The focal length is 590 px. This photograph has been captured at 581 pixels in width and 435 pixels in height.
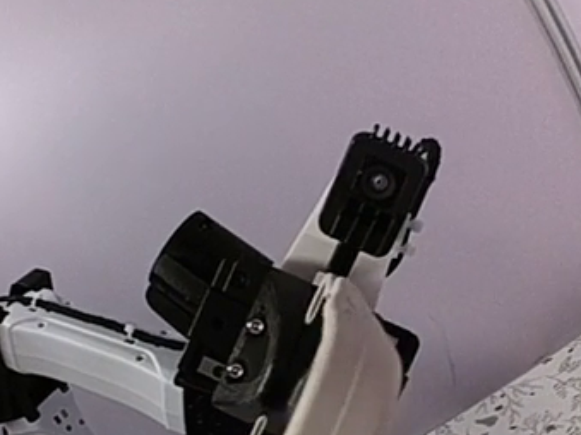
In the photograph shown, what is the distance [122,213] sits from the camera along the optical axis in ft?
2.339

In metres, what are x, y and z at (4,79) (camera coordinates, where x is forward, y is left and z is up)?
(0.673, 0.360, 0.184)

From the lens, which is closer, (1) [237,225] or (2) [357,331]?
(2) [357,331]

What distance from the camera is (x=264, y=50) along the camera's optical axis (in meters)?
0.708

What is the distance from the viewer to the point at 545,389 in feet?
2.182

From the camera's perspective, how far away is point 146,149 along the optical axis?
2.318 feet

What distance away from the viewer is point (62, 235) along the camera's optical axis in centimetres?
70.7

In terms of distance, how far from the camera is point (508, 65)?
74.4 centimetres

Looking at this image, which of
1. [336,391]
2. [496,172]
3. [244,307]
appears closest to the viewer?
[336,391]

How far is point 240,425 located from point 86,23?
54.5 cm

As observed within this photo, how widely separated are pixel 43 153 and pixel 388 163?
570 millimetres

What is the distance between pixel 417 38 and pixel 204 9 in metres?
0.271

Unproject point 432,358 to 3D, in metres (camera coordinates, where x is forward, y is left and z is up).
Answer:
(0.783, -0.200, -0.193)

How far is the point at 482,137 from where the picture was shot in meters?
0.752

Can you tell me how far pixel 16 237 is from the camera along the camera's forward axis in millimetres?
700

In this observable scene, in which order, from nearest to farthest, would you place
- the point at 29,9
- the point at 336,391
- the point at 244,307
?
1. the point at 336,391
2. the point at 244,307
3. the point at 29,9

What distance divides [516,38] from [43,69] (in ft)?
2.041

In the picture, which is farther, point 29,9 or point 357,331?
point 29,9

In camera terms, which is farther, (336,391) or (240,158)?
(240,158)

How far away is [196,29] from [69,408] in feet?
1.524

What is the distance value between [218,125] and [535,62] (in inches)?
17.36

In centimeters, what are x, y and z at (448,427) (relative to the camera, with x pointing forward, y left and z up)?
(70.8, -20.9, -26.8)

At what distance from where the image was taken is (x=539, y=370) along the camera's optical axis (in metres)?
0.710
